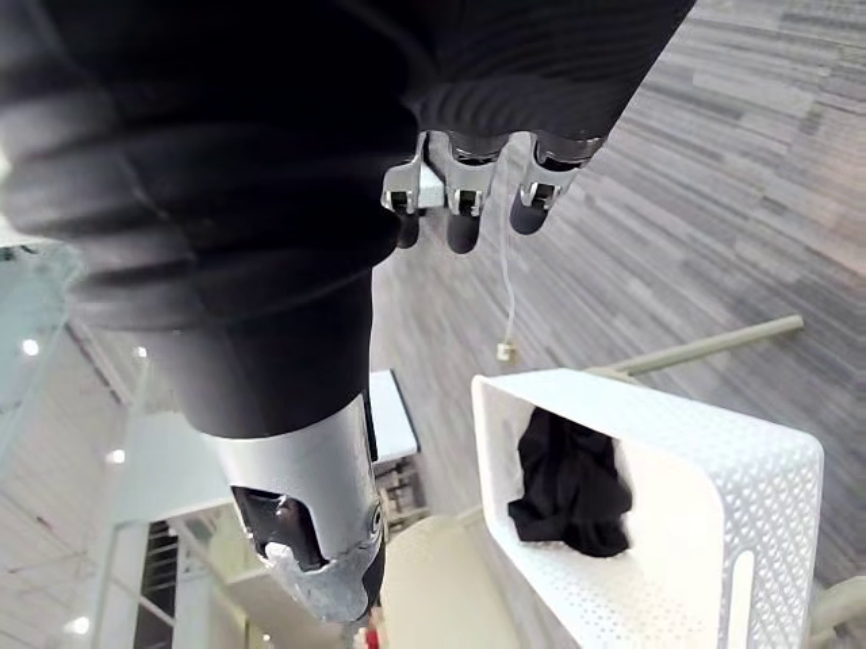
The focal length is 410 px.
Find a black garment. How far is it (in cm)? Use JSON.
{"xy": [575, 499], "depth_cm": 53.5}
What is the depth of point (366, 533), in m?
0.096
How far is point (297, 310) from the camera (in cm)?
6.4
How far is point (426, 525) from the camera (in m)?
0.761
